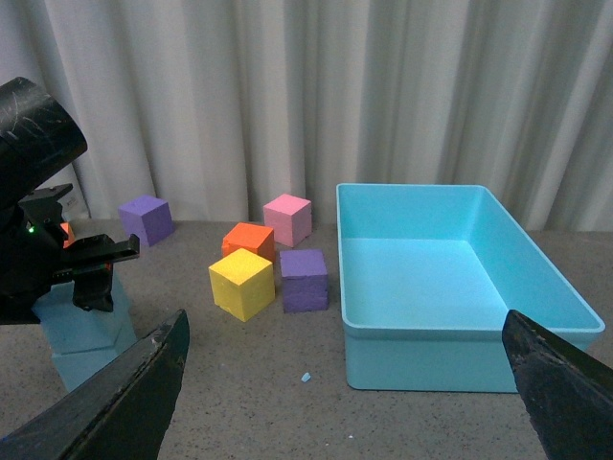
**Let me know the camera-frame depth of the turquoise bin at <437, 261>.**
60.5 centimetres

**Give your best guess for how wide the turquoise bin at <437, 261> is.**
27.7 centimetres

